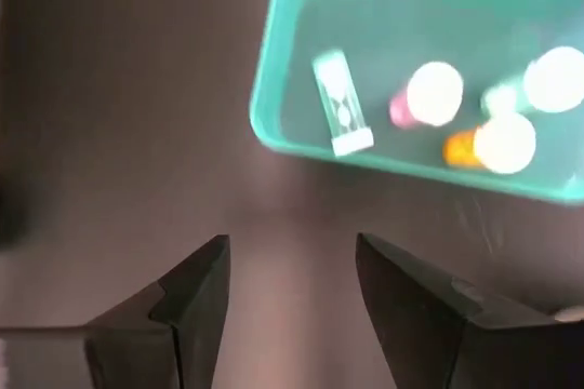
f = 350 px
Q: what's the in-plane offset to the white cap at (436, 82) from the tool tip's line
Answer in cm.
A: 7.4 cm right and 4.6 cm up in the end effector's frame.
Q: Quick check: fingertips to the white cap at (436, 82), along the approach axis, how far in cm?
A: The white cap at (436, 82): 8.8 cm.
